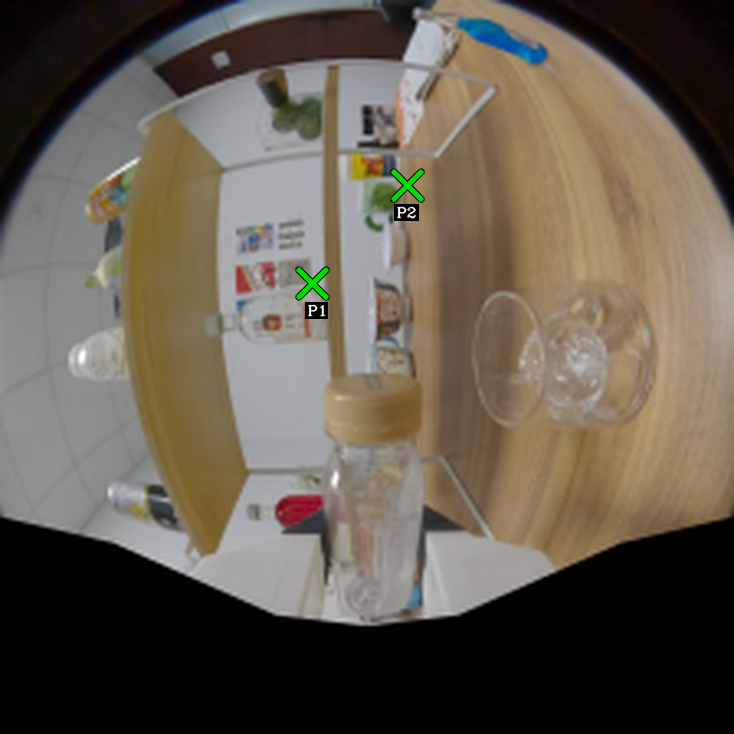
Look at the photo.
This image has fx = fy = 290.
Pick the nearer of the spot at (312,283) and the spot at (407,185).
spot at (407,185)
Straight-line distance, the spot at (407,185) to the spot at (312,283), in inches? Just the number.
59.3
